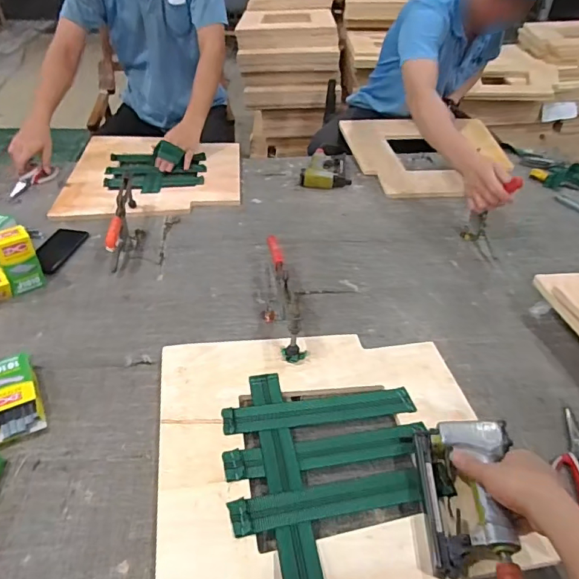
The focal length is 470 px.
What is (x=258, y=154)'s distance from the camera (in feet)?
8.24

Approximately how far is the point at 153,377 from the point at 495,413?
0.56 meters

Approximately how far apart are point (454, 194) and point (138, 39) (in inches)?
42.79

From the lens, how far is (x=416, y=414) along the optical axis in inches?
28.18

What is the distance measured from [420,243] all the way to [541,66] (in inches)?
73.44

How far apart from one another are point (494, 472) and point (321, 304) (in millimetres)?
445

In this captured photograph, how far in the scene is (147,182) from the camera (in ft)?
4.22

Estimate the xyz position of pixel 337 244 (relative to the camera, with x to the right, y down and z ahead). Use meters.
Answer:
(0.111, -0.103, 1.084)

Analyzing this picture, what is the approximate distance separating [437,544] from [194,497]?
30.2 centimetres

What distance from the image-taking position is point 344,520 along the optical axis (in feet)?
1.96

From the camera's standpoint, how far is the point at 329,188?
131.1cm

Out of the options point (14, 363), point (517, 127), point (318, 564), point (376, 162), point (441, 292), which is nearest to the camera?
point (318, 564)

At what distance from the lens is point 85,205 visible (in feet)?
3.88

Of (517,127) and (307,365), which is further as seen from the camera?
(517,127)

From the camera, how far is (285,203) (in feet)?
4.01

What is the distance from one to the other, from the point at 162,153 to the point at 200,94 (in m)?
0.21

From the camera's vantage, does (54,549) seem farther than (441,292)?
No

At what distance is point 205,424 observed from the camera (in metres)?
0.69

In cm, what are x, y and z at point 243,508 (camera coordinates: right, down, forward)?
(-5.8, 27.9, 58.9)

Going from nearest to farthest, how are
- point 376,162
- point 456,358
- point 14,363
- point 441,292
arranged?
point 14,363 → point 456,358 → point 441,292 → point 376,162

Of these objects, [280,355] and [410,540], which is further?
[280,355]

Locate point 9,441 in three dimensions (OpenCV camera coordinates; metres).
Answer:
(-0.407, 0.221, 0.669)

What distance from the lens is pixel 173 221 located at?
3.795ft
